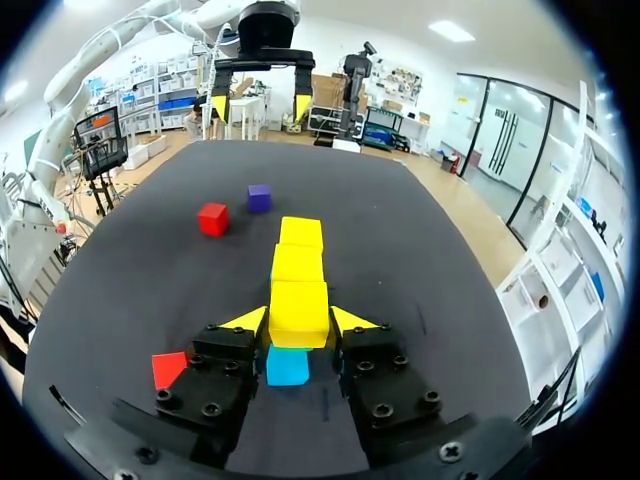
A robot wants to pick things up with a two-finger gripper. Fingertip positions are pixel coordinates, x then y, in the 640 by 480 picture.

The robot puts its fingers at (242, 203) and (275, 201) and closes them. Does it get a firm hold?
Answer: Yes

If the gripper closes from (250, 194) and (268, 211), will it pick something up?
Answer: Yes

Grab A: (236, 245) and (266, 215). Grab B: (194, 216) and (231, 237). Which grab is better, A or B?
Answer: B

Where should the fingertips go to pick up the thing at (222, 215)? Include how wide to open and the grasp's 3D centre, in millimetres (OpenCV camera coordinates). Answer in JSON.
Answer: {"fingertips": [[198, 240], [229, 210]], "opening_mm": 72, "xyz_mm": [-123, -11, 268]}

